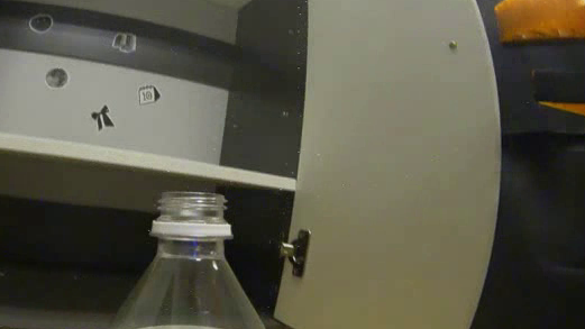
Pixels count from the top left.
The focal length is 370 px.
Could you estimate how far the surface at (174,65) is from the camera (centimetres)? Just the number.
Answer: 60.8
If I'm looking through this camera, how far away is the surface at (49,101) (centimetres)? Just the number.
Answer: 47.6
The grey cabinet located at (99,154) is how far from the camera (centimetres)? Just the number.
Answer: 29.5
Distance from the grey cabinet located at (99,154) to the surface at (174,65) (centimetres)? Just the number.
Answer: 37.1
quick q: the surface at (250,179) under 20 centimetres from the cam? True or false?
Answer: False
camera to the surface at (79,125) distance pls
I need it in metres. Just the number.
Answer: 0.505
